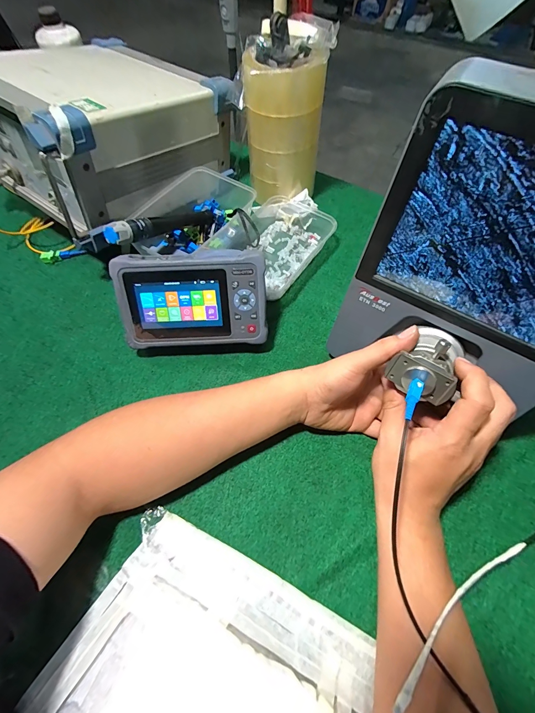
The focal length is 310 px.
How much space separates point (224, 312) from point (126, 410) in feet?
0.493

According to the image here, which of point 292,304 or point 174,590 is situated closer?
point 174,590

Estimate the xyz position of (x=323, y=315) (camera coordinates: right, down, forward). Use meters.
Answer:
(0.076, -0.056, 0.429)

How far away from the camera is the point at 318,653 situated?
0.848 feet

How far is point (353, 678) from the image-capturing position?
25.4 centimetres

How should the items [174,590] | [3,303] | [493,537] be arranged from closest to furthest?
[174,590] → [493,537] → [3,303]

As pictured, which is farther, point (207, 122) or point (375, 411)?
point (207, 122)

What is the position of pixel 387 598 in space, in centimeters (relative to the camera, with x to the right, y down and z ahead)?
(9.7, 19.6, 25.4)

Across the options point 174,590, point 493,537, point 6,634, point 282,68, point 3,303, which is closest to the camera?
point 6,634

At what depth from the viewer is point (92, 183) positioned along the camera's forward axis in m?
0.366

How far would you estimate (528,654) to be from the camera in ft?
0.866

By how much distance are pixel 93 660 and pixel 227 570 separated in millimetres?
121

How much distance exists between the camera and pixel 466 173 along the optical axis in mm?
218

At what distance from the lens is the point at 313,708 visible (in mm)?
226

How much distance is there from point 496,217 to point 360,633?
0.353 m

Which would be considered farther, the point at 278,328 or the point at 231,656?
the point at 278,328

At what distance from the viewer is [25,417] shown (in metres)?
0.363

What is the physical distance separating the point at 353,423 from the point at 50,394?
0.358 m

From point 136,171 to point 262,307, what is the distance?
0.247 m

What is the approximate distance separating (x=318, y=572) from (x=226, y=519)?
9.9cm

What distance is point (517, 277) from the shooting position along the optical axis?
239mm

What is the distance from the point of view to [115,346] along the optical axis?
408mm

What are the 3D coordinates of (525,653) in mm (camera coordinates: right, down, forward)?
(218, 250, 264)
